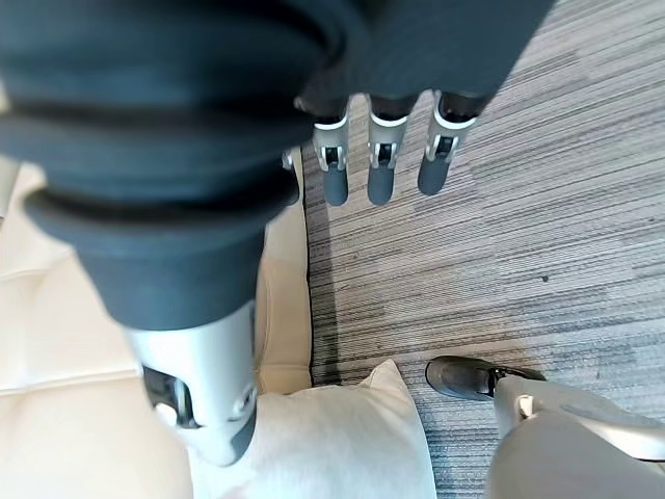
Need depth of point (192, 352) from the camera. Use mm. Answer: Around 62 millimetres
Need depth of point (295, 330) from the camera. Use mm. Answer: Around 633 millimetres
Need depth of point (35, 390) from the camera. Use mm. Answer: Around 505 millimetres
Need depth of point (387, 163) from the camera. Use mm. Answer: Around 168 millimetres
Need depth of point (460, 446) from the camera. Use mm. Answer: Around 568 millimetres
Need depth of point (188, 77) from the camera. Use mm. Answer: Around 41 millimetres
